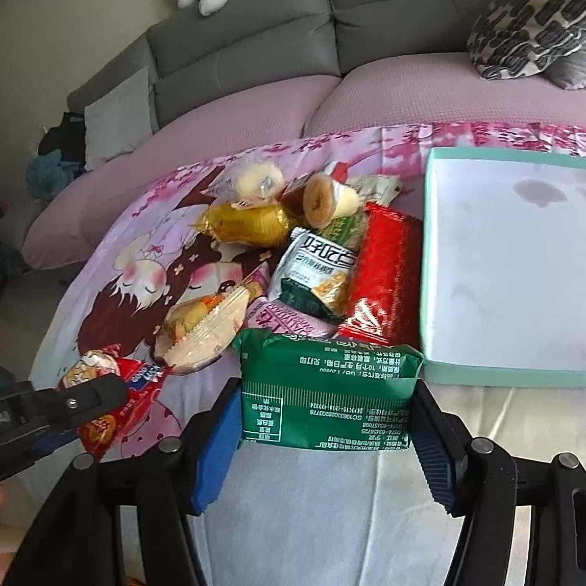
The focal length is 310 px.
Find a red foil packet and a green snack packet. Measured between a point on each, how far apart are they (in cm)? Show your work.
Red foil packet: at (386, 287), depth ≈ 20.0 cm
Green snack packet: at (309, 391), depth ≈ 10.4 cm
Difference in the image plane ≈ 6.0 cm
Depth difference = 20.0 - 10.4 = 9.6 cm
Distance = sqrt(difference in the image plane^2 + depth difference^2) = sqrt(6.0^2 + 9.6^2) = 11.3 cm
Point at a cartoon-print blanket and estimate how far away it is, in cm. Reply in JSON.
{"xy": [357, 515], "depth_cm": 14.2}
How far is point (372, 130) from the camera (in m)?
0.407
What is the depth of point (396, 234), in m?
0.226
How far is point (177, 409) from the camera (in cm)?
21.5
